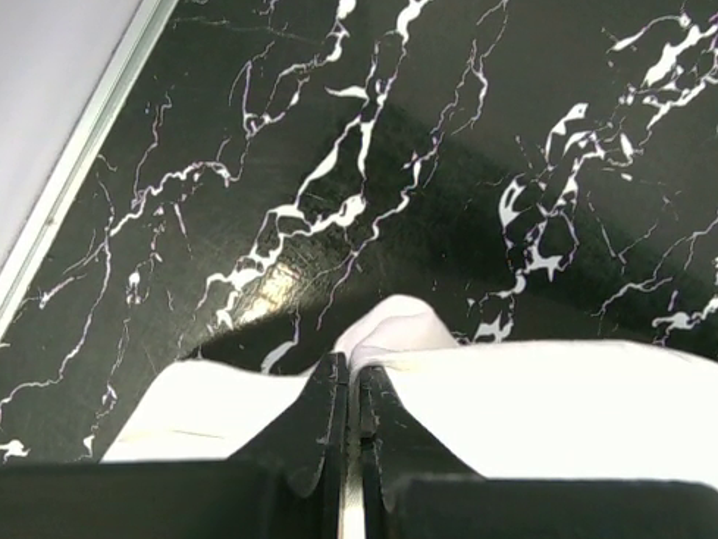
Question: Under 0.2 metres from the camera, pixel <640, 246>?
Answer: no

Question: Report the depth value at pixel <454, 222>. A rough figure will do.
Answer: around 0.32 metres

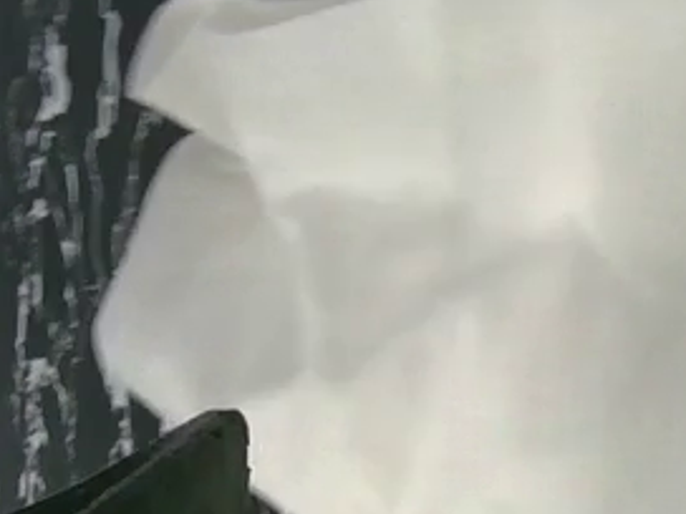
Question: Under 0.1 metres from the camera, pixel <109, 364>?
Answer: no

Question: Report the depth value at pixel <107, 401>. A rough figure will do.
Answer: around 0.45 metres

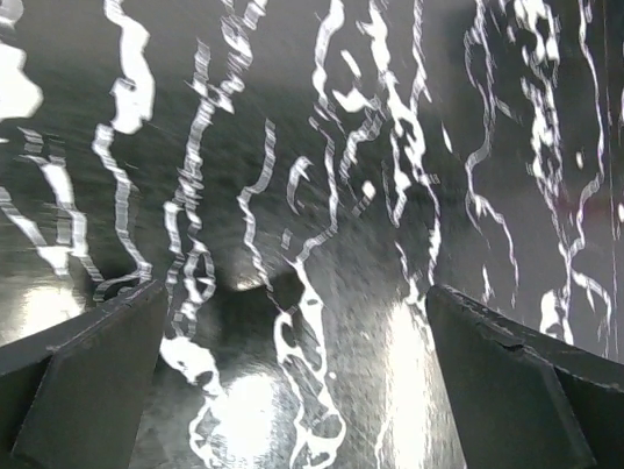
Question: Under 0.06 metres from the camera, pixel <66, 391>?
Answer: no

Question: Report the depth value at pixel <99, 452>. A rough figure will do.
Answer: around 0.10 metres

